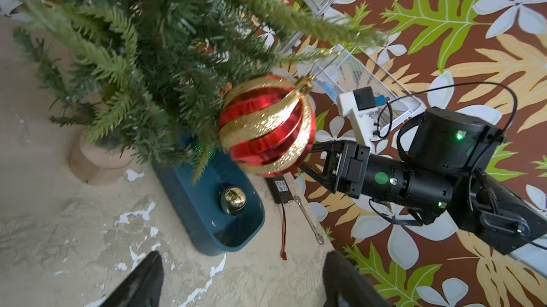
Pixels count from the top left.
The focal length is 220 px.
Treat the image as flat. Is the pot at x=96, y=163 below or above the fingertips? above
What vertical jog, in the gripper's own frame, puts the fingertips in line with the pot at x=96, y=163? 0.078 meters down
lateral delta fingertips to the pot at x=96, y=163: 0.204 meters to the left
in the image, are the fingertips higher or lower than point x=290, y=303 higher
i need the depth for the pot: 0.306 meters
